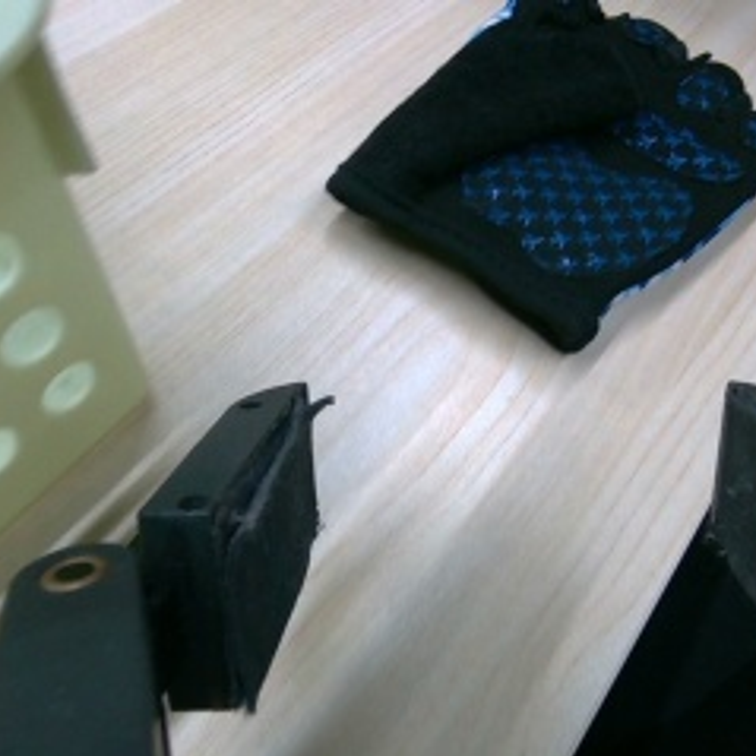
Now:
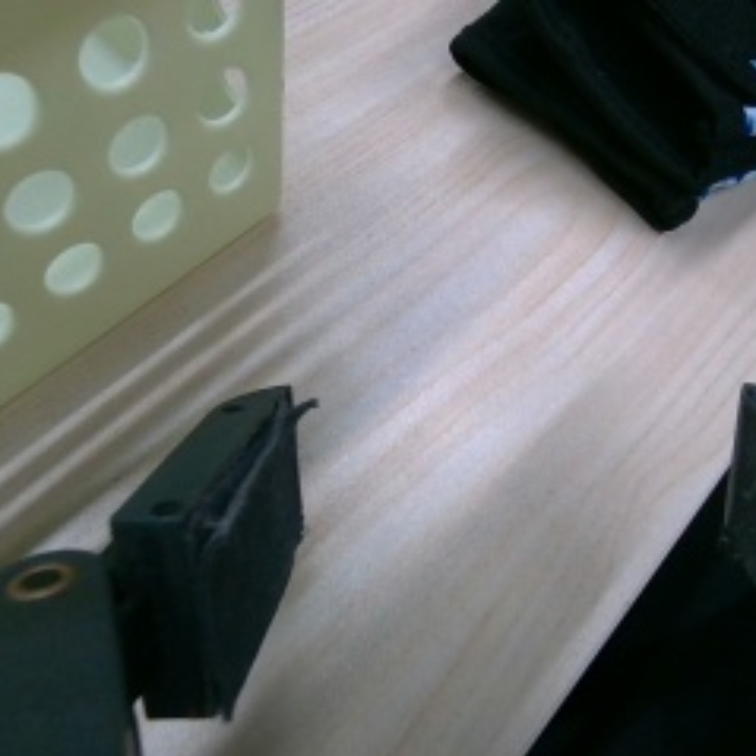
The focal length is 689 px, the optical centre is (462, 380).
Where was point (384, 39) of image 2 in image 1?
[262, 181]
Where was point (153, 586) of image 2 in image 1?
on the gripper
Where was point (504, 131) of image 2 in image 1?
[391, 265]
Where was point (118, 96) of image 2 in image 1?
out of view
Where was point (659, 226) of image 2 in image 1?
[562, 348]
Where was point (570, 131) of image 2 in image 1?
[457, 260]
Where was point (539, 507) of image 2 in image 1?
[441, 700]
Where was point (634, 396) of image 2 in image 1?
[541, 552]
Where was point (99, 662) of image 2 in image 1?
on the gripper
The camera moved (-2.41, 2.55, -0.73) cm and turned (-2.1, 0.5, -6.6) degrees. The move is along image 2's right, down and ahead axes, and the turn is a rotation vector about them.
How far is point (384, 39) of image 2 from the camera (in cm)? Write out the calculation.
Same point in image 1: (262, 181)
Lens distortion: small
Corrected for the turn = (262, 181) rotated by (2.1, -0.5, 6.6) degrees = (279, 130)
Shift in x = 279 - 384 = -105 px
Pixels from centre = 279 - 462 = -183 px
Depth = (focal length * move right - pixels from centre * move ahead) / shift = (689 * (-2.41) - (-183) * (-0.73)) / (-105) = (-1660.49 - 133.59) / (-105) = -1794.08 / (-105) = 17.1 cm
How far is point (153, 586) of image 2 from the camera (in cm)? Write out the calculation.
Same point in image 1: it moves with the camera, so can't triangulate
Estimated depth ~ 6.5 cm
